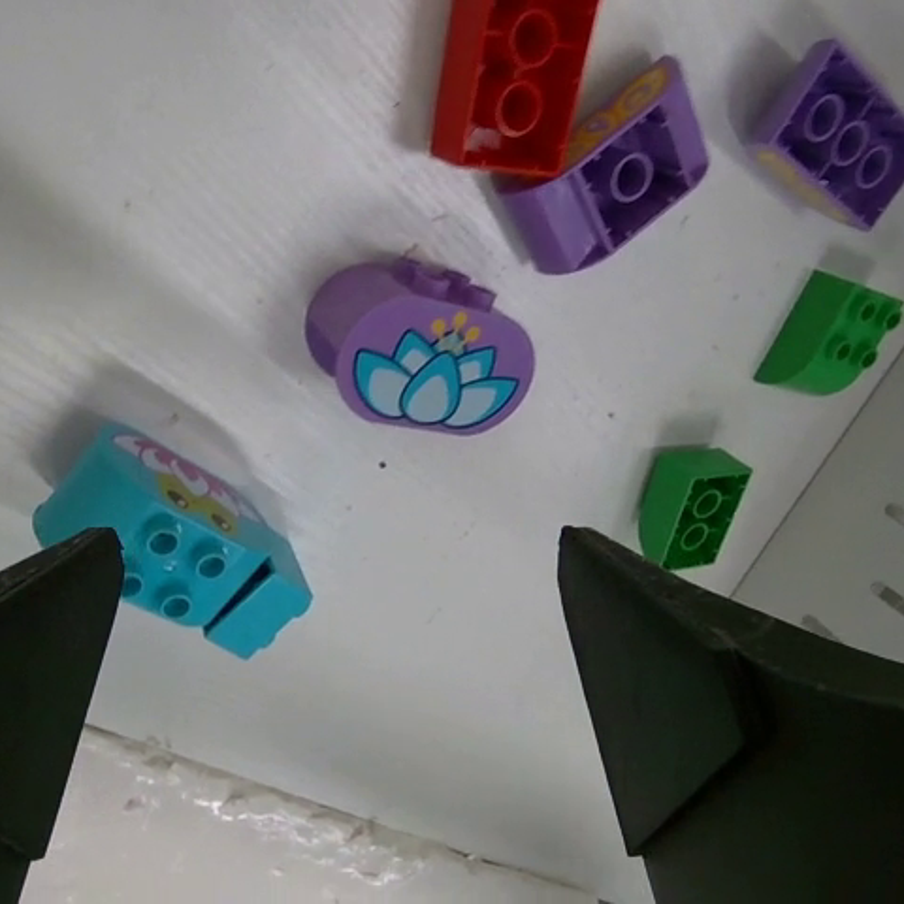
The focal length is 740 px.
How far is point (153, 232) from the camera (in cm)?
19.4
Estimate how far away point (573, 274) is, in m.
0.244
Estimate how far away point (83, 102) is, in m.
0.174
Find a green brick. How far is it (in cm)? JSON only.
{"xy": [837, 324], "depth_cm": 27.2}
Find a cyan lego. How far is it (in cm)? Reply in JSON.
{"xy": [209, 565], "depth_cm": 20.6}
